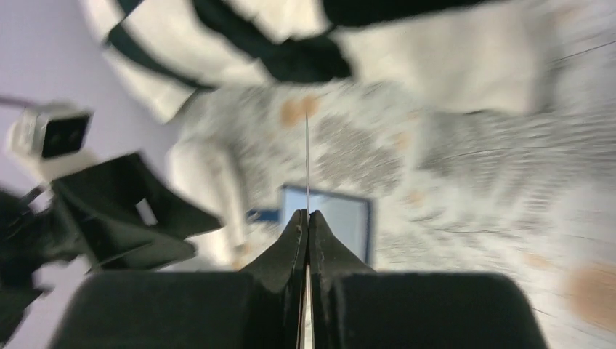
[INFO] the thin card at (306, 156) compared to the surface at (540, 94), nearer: The surface at (540, 94).
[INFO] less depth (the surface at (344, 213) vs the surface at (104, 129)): The surface at (344, 213).
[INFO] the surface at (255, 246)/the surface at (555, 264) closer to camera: The surface at (555, 264).
